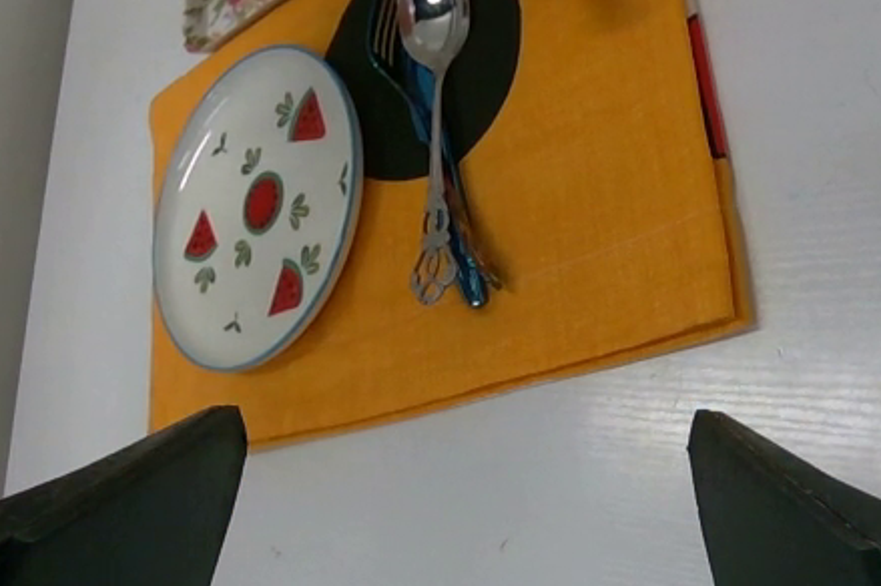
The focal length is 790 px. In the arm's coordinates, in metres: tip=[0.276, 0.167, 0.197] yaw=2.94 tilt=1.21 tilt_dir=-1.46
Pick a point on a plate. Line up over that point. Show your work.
Plate: at (263, 183)
Spot straight below the gripper: (796, 465)
Error right in the image ~ -0.305 m
Error up in the image ~ 0.183 m
Image right, in the arm's axes = (cos(yaw), sin(yaw)) = (cos(2.94), sin(2.94)) = (-0.980, 0.200)
Image up, in the arm's axes = (-sin(yaw), cos(yaw)) = (-0.200, -0.980)
Move = error right * image right + error up * image up = -0.305 * (-0.980, 0.200) + 0.183 * (-0.200, -0.980) = (0.262, -0.240) m
New position = tip + move = (0.276, 0.167) + (0.262, -0.240) = (0.538, -0.073) m
Length of the move = sqrt(0.262**2 + (-0.240)**2) = 0.355 m
Lined up to begin with (within 0.02 m)? 0.355 >= 0.02, so no
